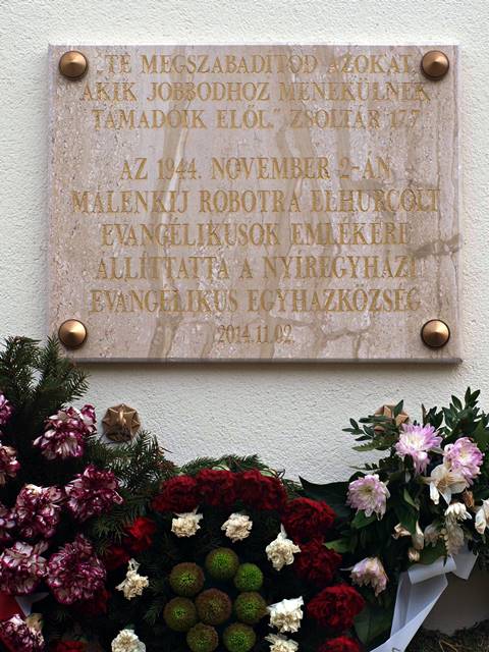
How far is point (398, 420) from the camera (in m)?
3.340
